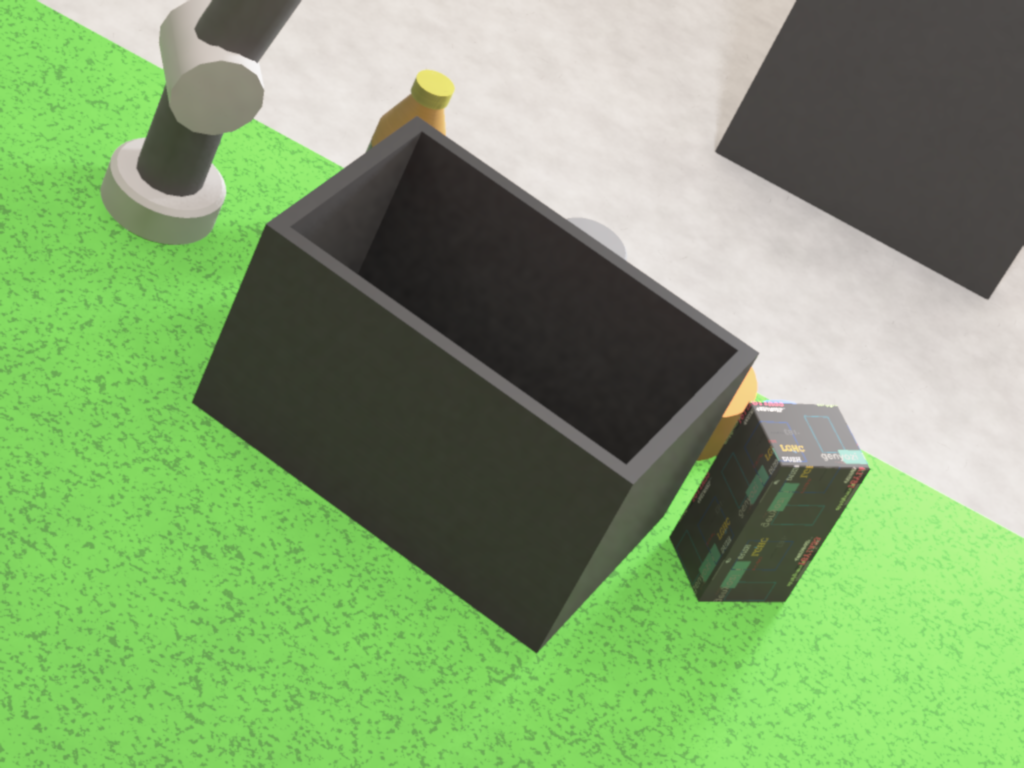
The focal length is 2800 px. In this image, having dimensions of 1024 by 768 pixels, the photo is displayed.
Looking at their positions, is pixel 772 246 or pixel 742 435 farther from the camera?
pixel 772 246

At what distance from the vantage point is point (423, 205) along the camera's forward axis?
2.026m

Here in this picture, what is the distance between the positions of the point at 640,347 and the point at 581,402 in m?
0.074

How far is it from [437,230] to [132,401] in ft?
0.849

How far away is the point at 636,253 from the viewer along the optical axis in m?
3.930

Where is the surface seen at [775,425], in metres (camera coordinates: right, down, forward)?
(0.183, 0.029, 1.947)

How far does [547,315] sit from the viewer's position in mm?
2016

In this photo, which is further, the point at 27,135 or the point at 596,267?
the point at 27,135

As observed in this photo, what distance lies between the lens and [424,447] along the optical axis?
73.78 inches

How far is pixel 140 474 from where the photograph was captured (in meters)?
1.890

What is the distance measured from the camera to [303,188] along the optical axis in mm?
2185

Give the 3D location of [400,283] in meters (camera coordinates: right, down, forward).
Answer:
(-0.082, -0.074, 2.068)

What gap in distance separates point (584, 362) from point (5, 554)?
1.495 feet

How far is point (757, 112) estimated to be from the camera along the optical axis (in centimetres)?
412.7

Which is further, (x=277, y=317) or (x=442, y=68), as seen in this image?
(x=442, y=68)

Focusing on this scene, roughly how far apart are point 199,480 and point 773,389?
1.996 meters

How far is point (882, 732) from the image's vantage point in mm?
1979
